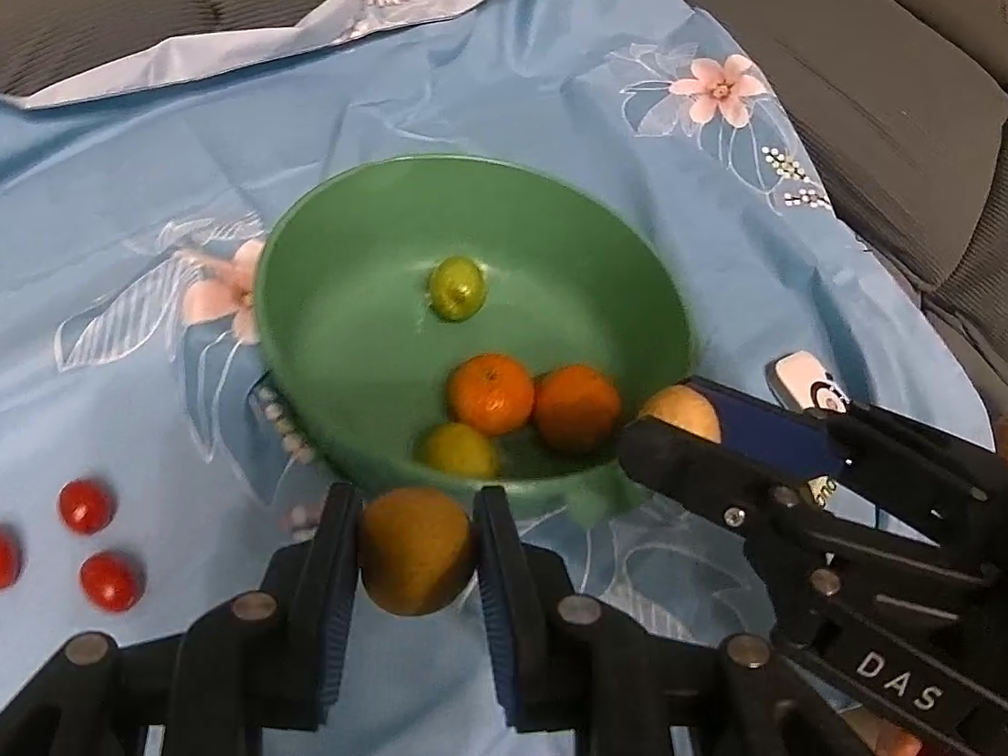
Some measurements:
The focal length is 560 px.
### Imagine someone sliding the blue flowered cloth at 58,222 over to the brownish-yellow round fruit at 416,560. Right or left, in the image?
Right

### I need to know whether the green fruit at 457,288 is narrow enough for fingers that open to 53 millimeters. Is it? True or false?
True

### Horizontally in the image, is the green bowl at 332,277 on the left or the right of the blue flowered cloth at 58,222?
Right

### For the green fruit at 457,288 to end up at the blue flowered cloth at 58,222, does it shift right or left?
Left

### Taking the yellow-green fruit at 457,452 as reference, does the blue flowered cloth at 58,222 lie to the right or left of it in the picture?
Left

### Which direction in the image, down or up, should the green bowl at 332,277 be moved toward the brownish-yellow round fruit at 416,560?
Down

